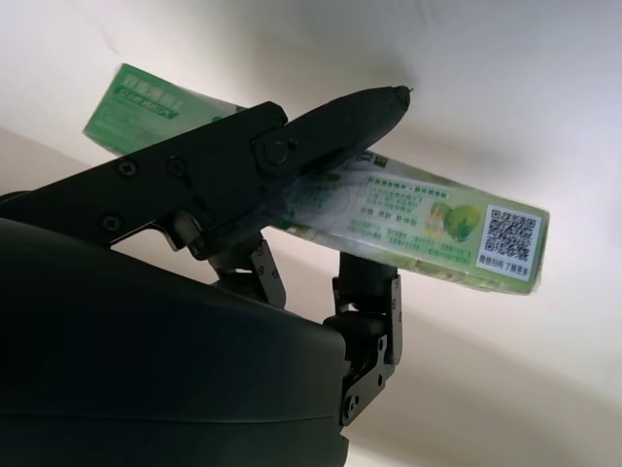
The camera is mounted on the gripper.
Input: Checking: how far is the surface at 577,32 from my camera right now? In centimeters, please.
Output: 12.3cm
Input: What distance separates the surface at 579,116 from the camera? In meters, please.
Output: 0.146m
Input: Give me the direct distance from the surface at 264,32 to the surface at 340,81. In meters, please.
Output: 0.041m
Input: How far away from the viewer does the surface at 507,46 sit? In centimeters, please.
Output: 13.5cm
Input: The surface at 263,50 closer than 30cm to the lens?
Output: Yes
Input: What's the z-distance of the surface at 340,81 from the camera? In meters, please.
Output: 0.181m
